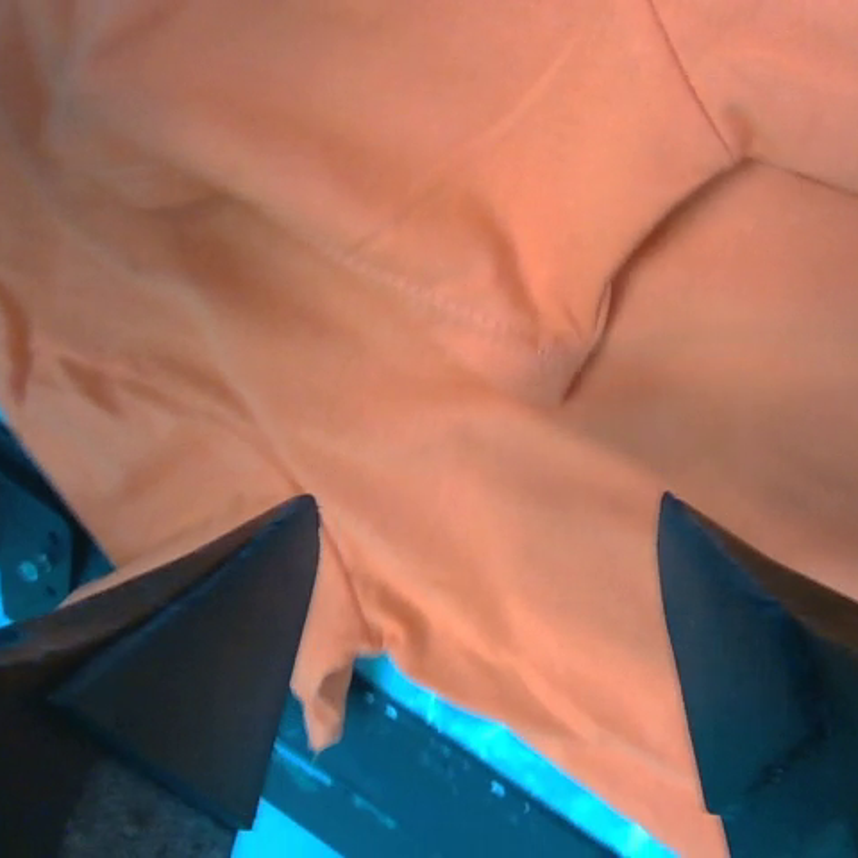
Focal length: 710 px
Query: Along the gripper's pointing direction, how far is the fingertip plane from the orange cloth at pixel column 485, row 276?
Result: 70mm along the approach axis.
